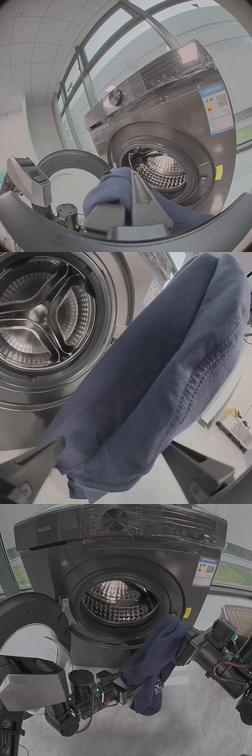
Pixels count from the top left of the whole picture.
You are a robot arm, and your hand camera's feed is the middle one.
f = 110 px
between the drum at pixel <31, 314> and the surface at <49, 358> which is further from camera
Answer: the surface at <49, 358>
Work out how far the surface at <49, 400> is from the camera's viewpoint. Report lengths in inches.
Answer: 9.6 in
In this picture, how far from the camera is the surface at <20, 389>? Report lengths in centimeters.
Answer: 16.3 cm
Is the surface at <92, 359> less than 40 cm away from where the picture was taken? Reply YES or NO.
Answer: YES
